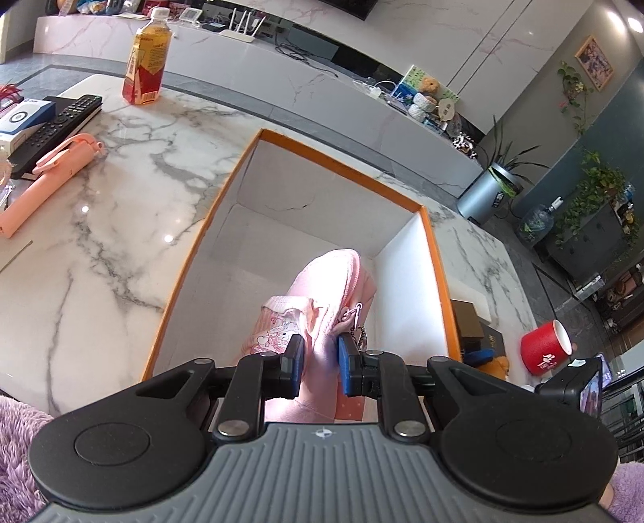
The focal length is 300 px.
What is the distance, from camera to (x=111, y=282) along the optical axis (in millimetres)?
231

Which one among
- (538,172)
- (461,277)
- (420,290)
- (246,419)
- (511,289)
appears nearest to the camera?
(246,419)

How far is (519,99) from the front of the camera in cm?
155.1

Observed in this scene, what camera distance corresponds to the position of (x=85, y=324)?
197 mm

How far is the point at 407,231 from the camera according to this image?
354 millimetres

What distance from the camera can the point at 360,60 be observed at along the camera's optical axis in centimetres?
155.1

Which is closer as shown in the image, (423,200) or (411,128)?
(423,200)

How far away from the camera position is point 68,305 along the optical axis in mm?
195

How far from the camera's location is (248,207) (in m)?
0.354

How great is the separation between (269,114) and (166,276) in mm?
1440

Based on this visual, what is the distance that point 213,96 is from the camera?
1320 mm

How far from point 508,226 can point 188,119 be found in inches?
106.55

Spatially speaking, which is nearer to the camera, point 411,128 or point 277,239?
point 277,239

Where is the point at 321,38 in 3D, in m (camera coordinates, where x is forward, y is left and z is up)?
(1.446, 0.004, 1.413)

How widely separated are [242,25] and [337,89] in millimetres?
710

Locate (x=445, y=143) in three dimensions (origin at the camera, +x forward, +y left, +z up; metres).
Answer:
(1.669, -0.776, 0.792)

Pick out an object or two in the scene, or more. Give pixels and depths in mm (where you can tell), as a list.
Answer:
- open orange-edged box (433,258): 291 mm
- pink fabric pouch (322,298): 161 mm
- tea bottle (147,56): 330 mm
- remote (60,121)
- pink folding stick (44,177)

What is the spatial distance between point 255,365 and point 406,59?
6.495 ft
